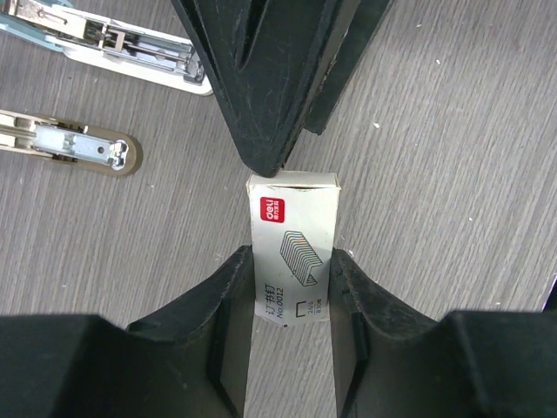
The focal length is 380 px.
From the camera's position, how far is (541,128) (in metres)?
0.205

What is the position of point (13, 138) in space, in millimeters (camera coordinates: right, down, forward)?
(-154, -41, 225)

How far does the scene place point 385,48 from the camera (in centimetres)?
21.6

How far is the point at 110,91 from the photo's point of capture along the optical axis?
24.8 cm

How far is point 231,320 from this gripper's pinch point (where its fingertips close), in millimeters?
59

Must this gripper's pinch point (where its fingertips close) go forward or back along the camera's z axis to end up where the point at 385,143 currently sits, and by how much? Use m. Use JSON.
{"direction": "forward", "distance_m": 0.071}

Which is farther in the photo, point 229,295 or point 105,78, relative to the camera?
point 105,78

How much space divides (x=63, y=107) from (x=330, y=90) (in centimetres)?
19.2

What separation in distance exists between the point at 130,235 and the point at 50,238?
59 mm

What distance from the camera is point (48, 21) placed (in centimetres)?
20.7

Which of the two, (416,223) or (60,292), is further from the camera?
(60,292)

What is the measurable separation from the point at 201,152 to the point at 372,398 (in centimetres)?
19.8

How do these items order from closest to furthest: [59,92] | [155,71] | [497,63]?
[497,63] < [155,71] < [59,92]

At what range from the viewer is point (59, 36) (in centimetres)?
22.0

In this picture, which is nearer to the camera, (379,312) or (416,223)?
(379,312)

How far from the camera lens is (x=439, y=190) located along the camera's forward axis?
21.7 centimetres

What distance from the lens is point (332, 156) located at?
0.742 ft

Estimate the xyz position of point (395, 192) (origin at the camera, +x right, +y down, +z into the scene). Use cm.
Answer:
(7.0, -1.0, 22.1)

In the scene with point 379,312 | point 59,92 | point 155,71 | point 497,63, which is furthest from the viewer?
point 59,92

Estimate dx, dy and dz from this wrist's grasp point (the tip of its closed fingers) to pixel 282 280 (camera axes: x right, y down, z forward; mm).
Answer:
(-3, 7, -14)

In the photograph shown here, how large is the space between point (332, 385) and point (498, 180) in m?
0.161

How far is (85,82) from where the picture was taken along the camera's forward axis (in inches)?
9.86

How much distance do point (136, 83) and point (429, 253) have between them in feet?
0.696

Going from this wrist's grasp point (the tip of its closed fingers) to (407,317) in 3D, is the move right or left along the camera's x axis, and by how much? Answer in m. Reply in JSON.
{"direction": "right", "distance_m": 0.023}

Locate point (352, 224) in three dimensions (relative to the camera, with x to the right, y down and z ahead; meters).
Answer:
(0.046, 0.009, 0.227)

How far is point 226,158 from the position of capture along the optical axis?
0.780 feet
